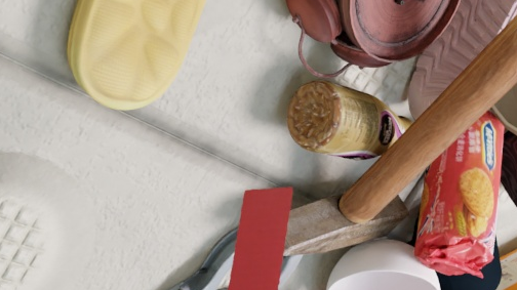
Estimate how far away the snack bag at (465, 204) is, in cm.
90.9
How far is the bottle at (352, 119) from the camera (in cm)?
83.4
